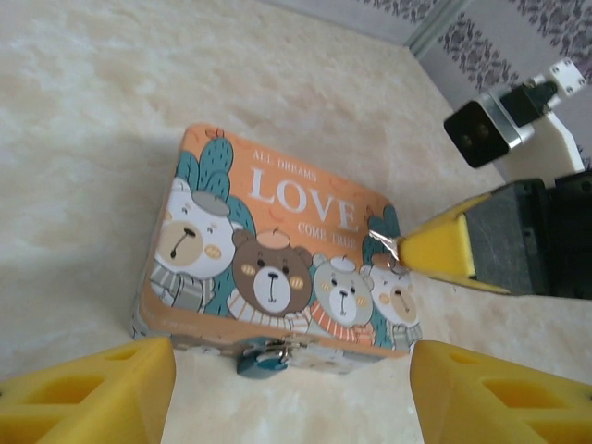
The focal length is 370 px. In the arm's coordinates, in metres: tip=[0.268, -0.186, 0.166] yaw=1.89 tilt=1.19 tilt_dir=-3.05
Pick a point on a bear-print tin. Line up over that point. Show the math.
Bear-print tin: pixel (264, 258)
Where the gripper would land: (152, 438)
Gap right in the picture ~ 0.025 m
Gap up in the picture ~ 0.083 m
Picture right, in the arm's axes = (cos(yaw), sin(yaw)) = (cos(1.89), sin(1.89)) = (-0.314, 0.949)
Picture up, in the arm's axes = (-sin(yaw), cos(yaw)) = (-0.949, -0.314)
Move = gap right * picture right + gap up * picture up = 0.025 * (-0.314, 0.949) + 0.083 * (-0.949, -0.314) = (-0.087, -0.002) m
Goal = tip + move = (0.268, -0.186) + (-0.087, -0.002) = (0.181, -0.188) m
Length of the move = sqrt((-0.087)**2 + (-0.002)**2) = 0.087 m
Lined up before moving (within 0.02 m)? 0.087 >= 0.02, so no
